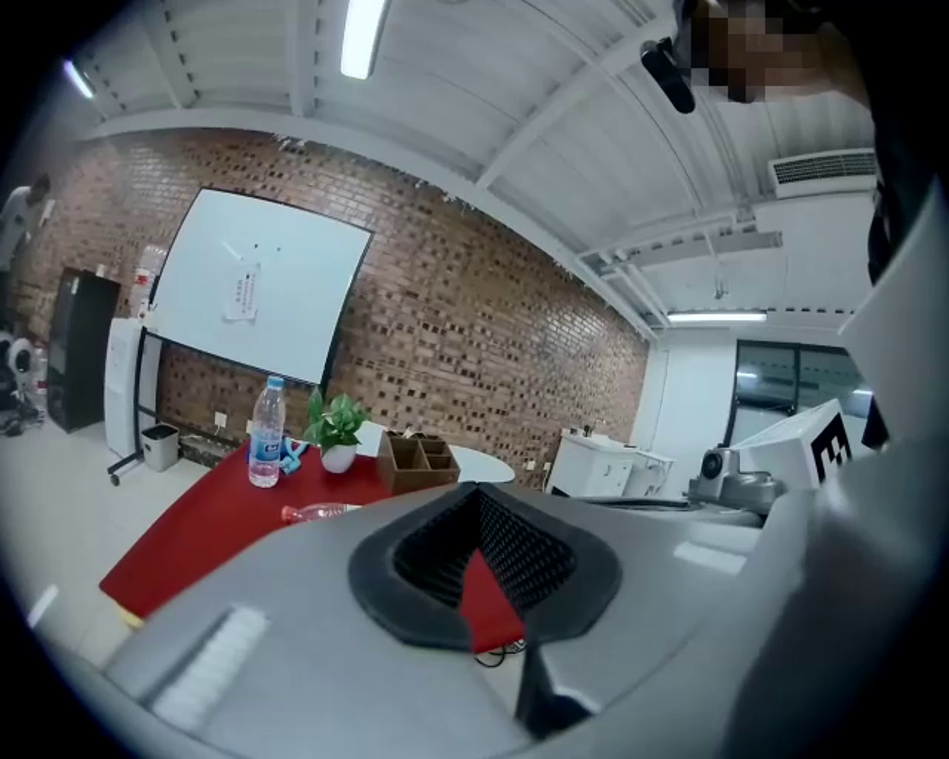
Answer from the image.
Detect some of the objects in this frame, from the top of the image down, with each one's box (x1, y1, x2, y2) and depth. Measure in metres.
potted green plant: [304, 387, 368, 473]; 0.480 m
white round table: [357, 421, 515, 483]; 1.409 m
brown wooden organizer box: [377, 431, 460, 495]; 0.627 m
white cabinet: [546, 433, 638, 497]; 2.008 m
blue plastic object: [280, 436, 310, 474]; 0.483 m

